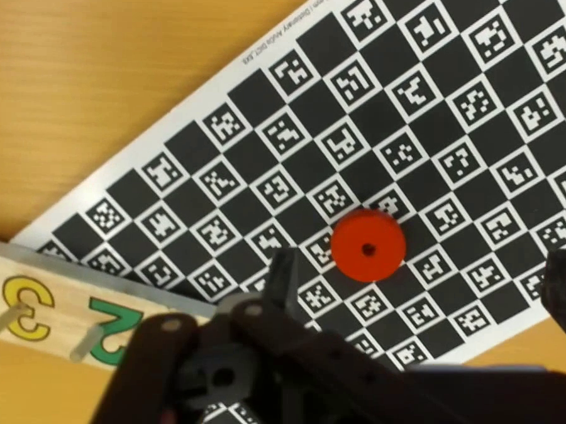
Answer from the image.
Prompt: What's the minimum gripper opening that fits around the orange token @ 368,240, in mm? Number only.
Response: 36

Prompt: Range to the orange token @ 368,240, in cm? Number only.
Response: 22.3

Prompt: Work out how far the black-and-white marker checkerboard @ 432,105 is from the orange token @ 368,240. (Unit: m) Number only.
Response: 0.070

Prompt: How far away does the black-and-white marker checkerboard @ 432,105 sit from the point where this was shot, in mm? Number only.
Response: 211

